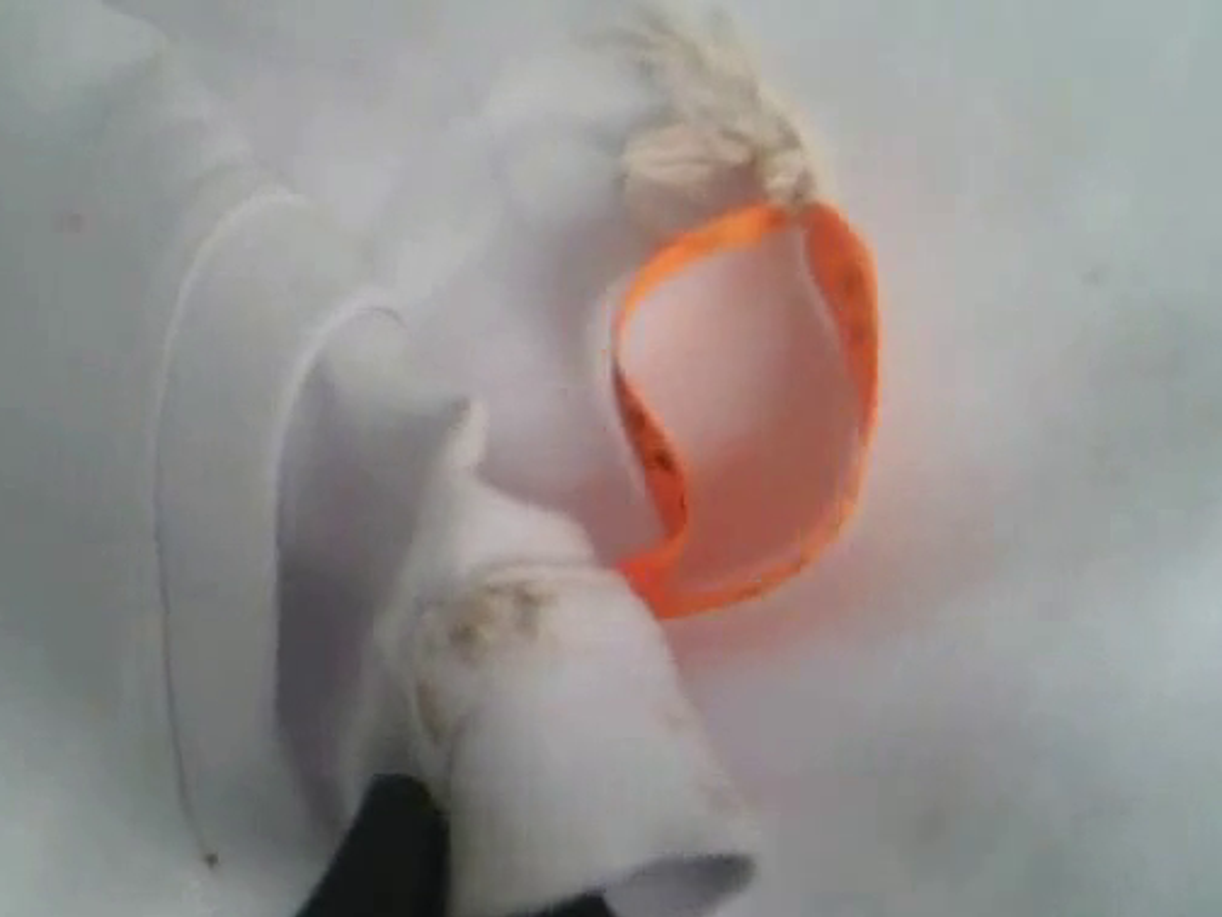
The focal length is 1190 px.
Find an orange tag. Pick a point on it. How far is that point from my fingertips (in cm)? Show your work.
Where the fingertips would meet: at (442, 851), depth ≈ 12.0 cm
Orange tag: at (835, 253), depth ≈ 12.5 cm
Forward = object depth − fingertip depth = 12.5 − 12.0 = 0.5 cm
Right of the fingertips ≈ 4.1 cm
Down from the fingertips ≈ -6.1 cm
Total distance = √(forward² + right² + down²) = √(0.5² + 4.1² + (-6.1)²) = 7.4 cm
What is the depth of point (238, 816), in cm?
15.5
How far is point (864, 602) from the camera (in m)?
0.12
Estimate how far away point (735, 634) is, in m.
0.13
